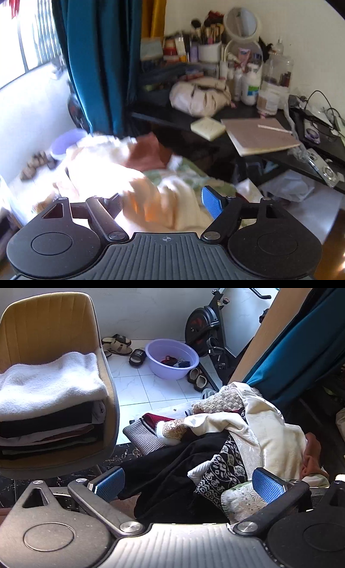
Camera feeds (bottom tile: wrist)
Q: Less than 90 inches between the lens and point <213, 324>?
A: yes
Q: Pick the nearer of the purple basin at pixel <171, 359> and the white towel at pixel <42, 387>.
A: the white towel
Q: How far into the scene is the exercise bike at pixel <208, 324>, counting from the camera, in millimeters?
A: 1424 millimeters
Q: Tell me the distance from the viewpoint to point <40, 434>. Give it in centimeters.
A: 52.1 centimeters
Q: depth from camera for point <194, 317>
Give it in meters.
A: 1.623 meters
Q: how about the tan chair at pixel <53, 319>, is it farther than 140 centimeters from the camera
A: no
